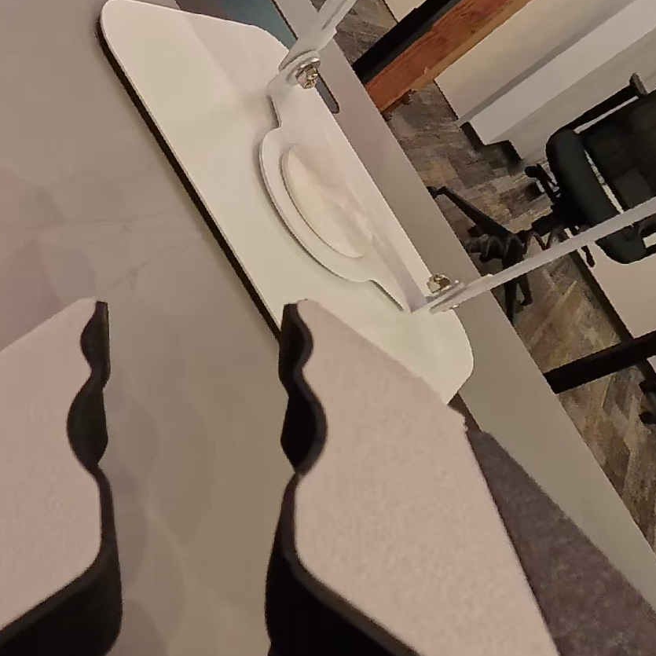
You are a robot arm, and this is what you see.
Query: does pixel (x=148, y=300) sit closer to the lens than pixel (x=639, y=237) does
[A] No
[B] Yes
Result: [B] Yes
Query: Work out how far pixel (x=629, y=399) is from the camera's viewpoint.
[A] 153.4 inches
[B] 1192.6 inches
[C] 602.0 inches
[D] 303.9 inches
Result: [A] 153.4 inches
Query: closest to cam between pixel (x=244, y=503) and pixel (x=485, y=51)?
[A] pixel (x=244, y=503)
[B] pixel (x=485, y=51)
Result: [A] pixel (x=244, y=503)
